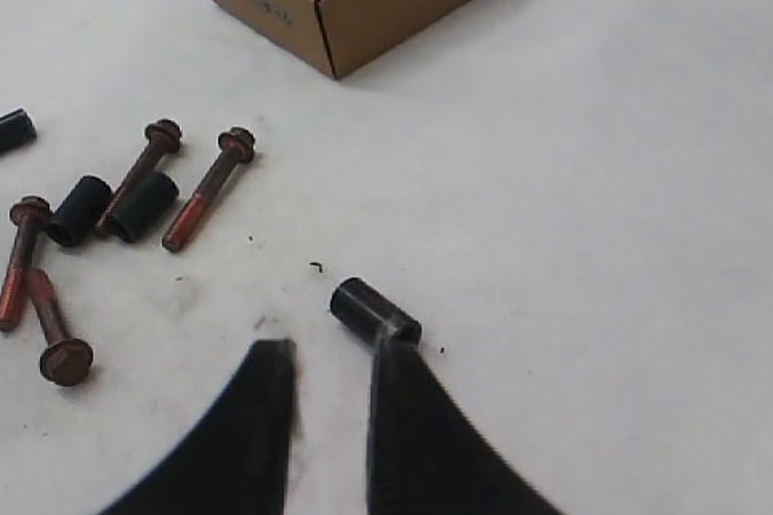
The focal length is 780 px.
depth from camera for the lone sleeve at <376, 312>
I'd say 11.3 in.
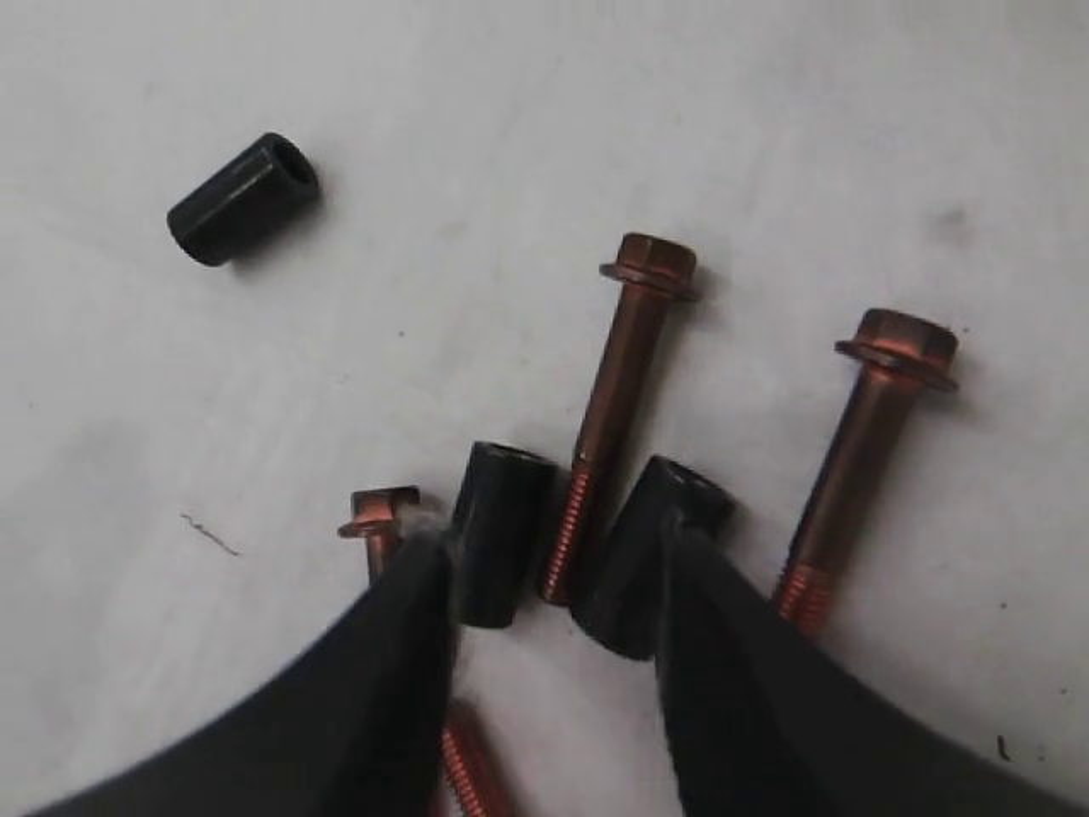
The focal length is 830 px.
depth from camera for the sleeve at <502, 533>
I'd say 6.4 in.
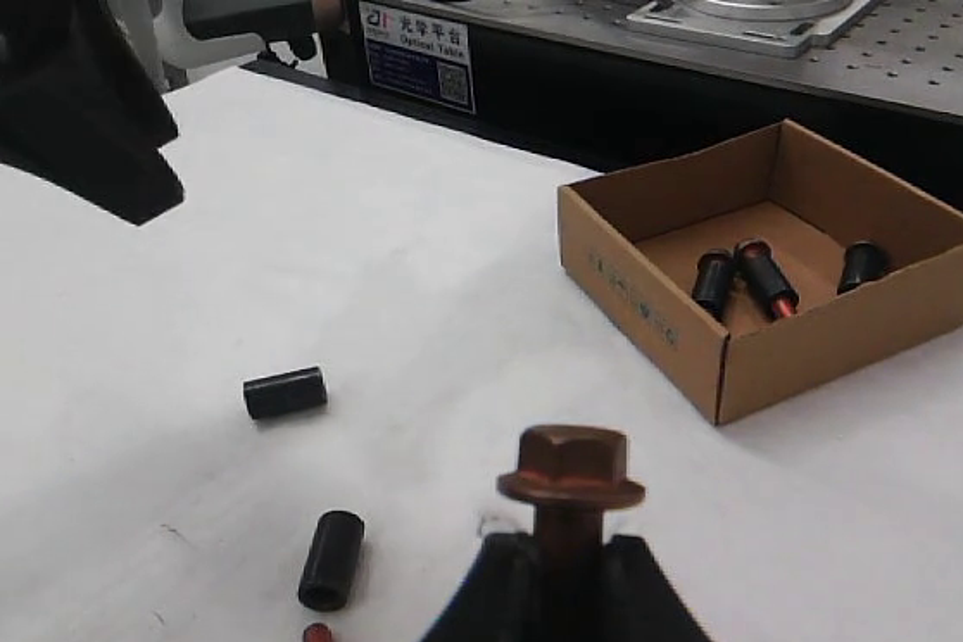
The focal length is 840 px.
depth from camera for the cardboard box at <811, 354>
I'd say 14.3 in.
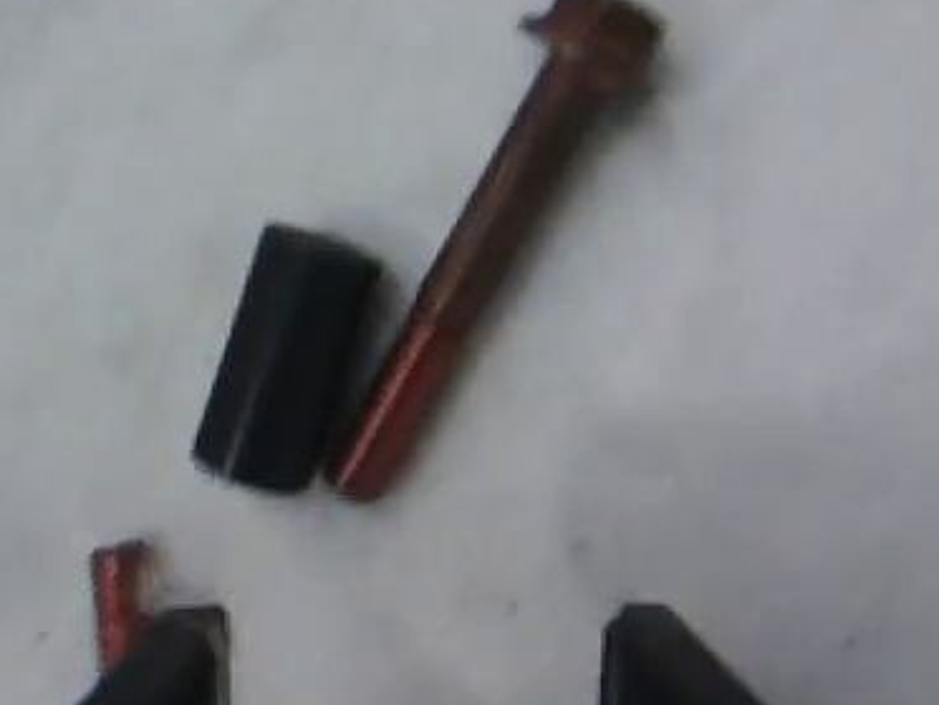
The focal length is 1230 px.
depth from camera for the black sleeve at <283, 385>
I'd say 6.6 in.
